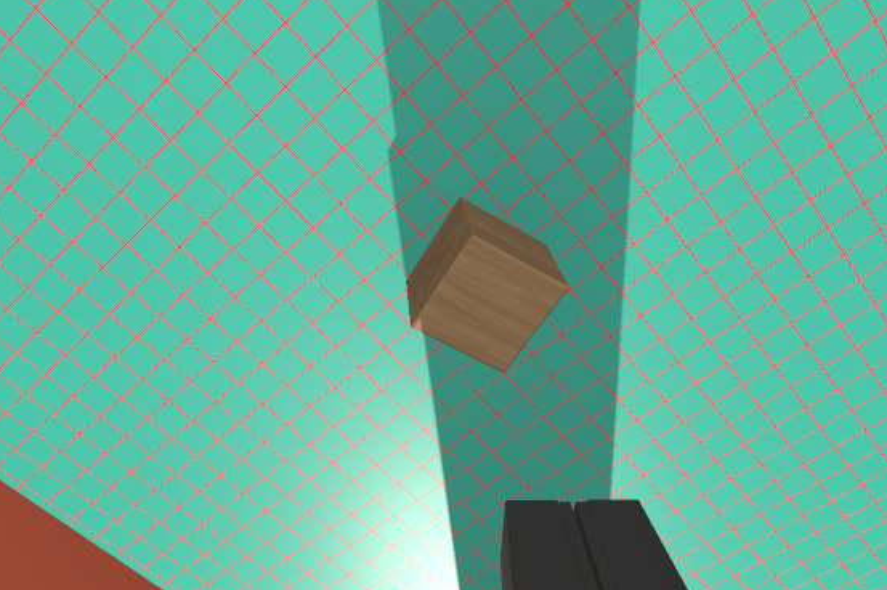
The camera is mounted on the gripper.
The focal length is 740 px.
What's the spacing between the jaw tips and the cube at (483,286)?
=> 7.0 cm
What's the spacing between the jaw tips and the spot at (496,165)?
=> 10.1 cm
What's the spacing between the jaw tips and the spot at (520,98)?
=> 10.7 cm
